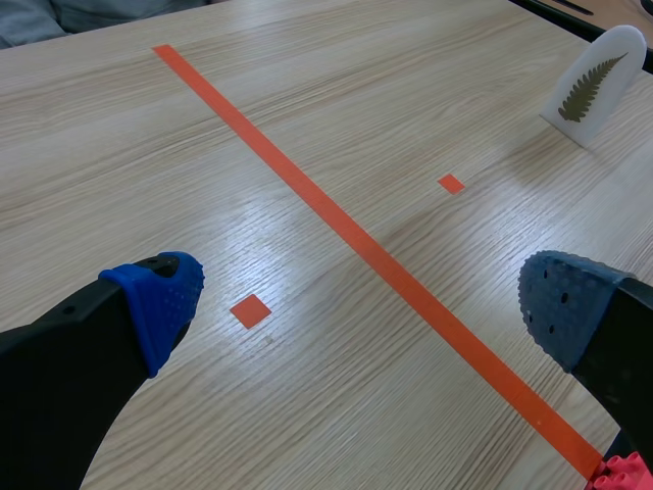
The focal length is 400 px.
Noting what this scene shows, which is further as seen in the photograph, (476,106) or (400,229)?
(476,106)

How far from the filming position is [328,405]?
0.24 meters

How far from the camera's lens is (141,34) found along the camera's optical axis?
0.45 m

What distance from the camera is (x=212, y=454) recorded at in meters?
0.21

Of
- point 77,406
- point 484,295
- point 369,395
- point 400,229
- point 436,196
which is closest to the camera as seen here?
point 77,406

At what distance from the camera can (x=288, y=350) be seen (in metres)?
0.25

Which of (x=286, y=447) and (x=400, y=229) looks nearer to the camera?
(x=286, y=447)

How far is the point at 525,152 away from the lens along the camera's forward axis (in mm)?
405

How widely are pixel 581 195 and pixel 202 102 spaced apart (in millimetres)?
374

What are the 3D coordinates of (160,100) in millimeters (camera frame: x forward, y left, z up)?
(382, 162, 146)

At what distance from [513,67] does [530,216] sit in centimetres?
26.0

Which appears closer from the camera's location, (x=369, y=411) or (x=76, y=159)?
(x=369, y=411)

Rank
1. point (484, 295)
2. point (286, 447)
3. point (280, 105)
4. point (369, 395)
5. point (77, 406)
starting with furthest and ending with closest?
point (280, 105) → point (484, 295) → point (369, 395) → point (286, 447) → point (77, 406)

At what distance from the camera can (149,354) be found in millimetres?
88

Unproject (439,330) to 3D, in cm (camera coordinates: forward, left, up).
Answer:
(27.5, -7.5, -5.3)

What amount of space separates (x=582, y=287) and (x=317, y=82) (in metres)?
0.40

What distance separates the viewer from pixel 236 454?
0.22 meters

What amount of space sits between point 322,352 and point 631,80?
0.38m

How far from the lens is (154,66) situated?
1.352ft

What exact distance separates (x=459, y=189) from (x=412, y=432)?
0.22m

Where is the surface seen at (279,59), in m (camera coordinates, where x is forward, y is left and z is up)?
(0.448, 0.057, 0.217)

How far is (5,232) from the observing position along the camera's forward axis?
0.911 ft

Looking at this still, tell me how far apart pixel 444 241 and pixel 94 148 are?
0.30m
